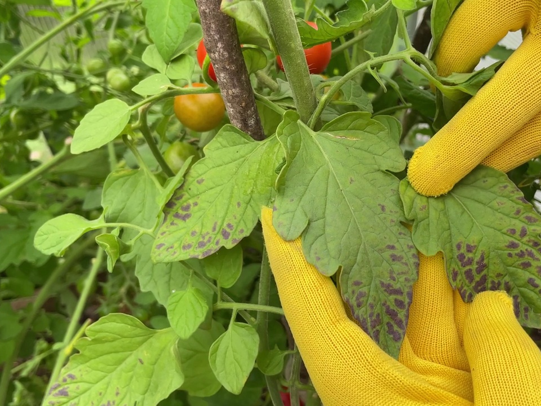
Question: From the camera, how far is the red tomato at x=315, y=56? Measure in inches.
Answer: The red tomato at x=315, y=56 appears at a camera distance of 13.7 in.

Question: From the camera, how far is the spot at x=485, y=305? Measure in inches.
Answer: The spot at x=485, y=305 appears at a camera distance of 10.8 in.

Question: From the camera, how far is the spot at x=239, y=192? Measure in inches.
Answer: The spot at x=239, y=192 appears at a camera distance of 10.8 in.

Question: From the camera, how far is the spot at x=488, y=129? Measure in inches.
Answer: The spot at x=488, y=129 appears at a camera distance of 10.6 in.

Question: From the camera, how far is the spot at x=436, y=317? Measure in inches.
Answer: The spot at x=436, y=317 appears at a camera distance of 11.5 in.

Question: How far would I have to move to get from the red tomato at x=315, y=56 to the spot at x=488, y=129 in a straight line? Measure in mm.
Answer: The distance separating the red tomato at x=315, y=56 and the spot at x=488, y=129 is roughly 136 mm.

